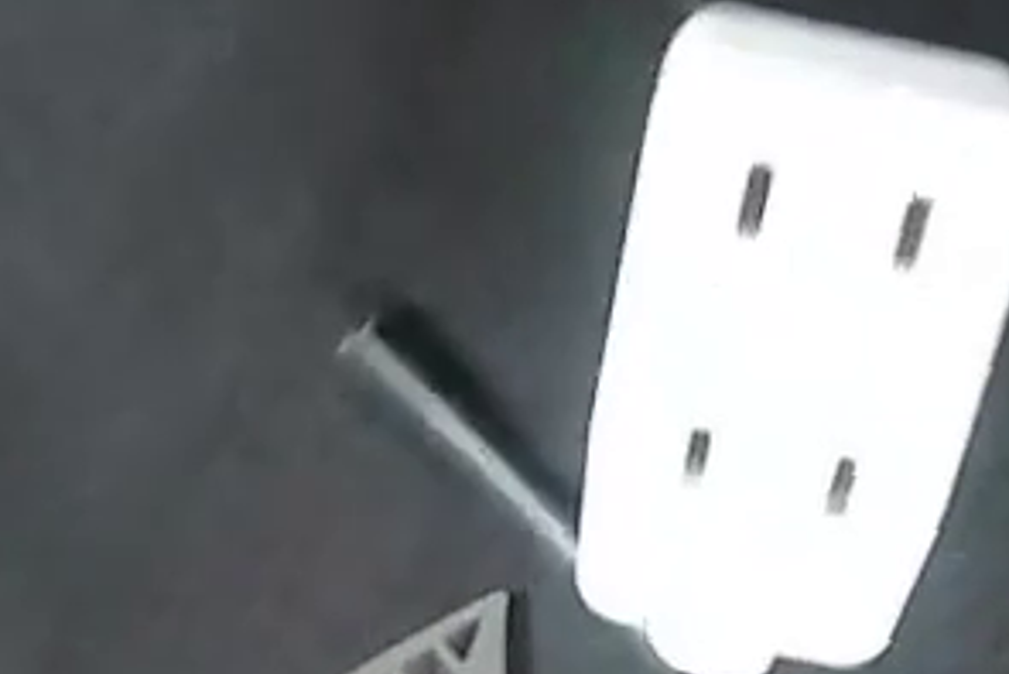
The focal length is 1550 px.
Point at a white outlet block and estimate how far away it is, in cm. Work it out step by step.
Location: (798, 333)
Endpoints: (611, 318), (978, 398)
Apparent size = sqrt((978 - 611)**2 + (398 - 318)**2) = 376 px
Real size ~ 2.9 cm
Depth = focal length * real size / apparent size = 1550 * 2.9 / 376 = 12.0 cm
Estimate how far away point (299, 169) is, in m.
0.144
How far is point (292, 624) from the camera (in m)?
0.159
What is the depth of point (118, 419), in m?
0.154
